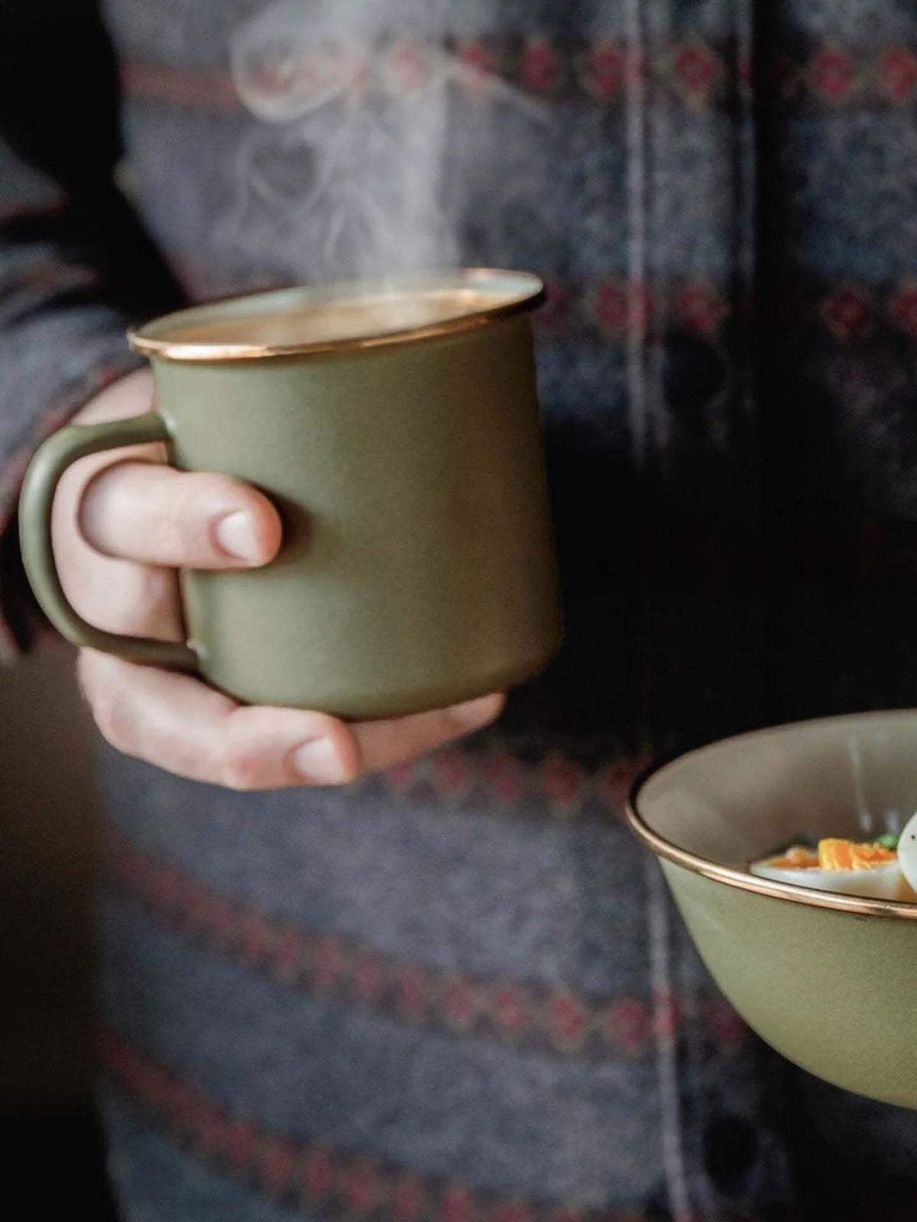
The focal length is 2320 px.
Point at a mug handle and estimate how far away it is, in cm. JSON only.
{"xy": [42, 537], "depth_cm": 52.6}
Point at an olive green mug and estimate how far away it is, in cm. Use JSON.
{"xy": [350, 494], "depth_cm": 50.6}
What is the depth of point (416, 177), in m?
0.63
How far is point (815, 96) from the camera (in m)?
0.59
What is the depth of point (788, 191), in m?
0.60
